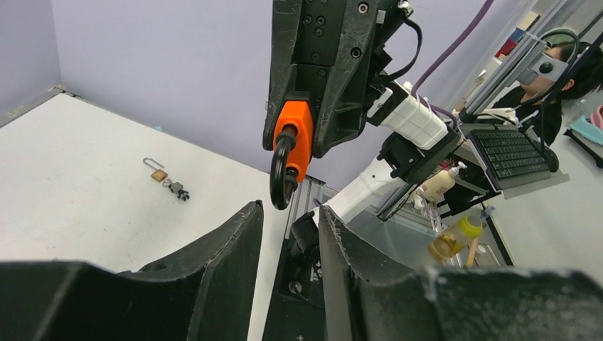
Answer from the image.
More than 10 inches between the camera and the black shackle at (281,177)?
Answer:
no
Let me check the distance from the black shackle at (281,177) to the keyboard at (508,153).
Answer:
roughly 30.5 inches
What depth does the camera see the point at (451,36) at?
Answer:
roughly 28.2 inches
How far from the camera would you say the keyboard at (508,153) is?
Answer:
roughly 28.6 inches
Which one is farther, camera-wise: the point at (489,238) or the point at (494,158)?
Answer:
the point at (489,238)
Which object has the greater depth, the point at (436,41) or the point at (569,49)?
Answer:
the point at (436,41)
Find the distance between the point at (359,147) and the camera.
Answer:
roughly 35.2 inches
